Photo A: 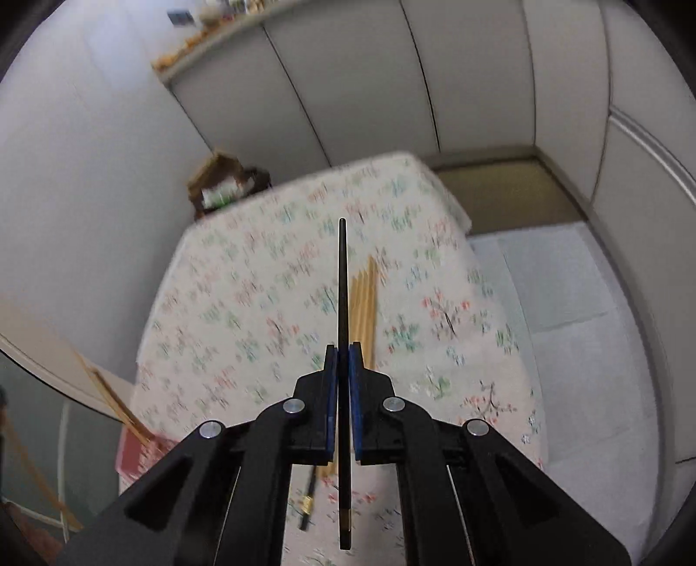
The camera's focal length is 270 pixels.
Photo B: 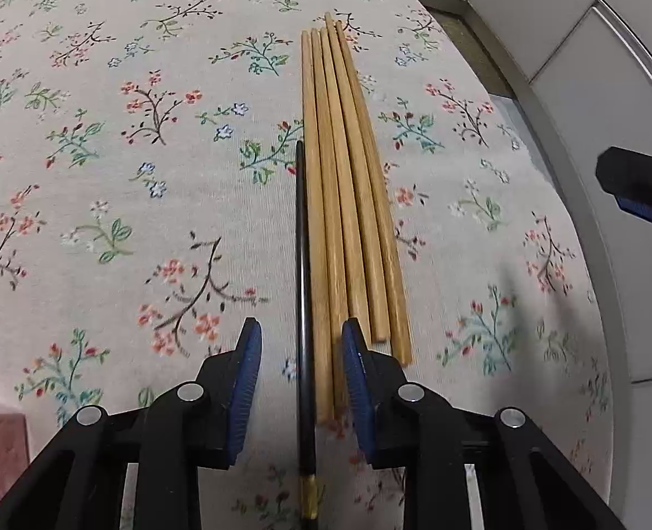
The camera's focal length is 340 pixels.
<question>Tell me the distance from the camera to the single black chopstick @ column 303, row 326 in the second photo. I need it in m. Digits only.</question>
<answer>0.142</answer>
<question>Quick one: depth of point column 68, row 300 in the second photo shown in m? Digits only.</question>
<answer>0.121</answer>
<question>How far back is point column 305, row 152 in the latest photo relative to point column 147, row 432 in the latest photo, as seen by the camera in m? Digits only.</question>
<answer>0.109</answer>
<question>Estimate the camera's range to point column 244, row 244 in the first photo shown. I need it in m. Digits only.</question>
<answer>0.475</answer>
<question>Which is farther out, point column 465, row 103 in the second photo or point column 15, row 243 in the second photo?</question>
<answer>point column 465, row 103 in the second photo</answer>
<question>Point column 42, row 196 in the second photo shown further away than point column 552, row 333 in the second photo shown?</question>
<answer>No.</answer>
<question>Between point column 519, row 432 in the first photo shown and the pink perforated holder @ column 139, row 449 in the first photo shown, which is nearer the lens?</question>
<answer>point column 519, row 432 in the first photo shown</answer>
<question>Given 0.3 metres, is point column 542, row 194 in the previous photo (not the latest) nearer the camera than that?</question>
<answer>No.</answer>
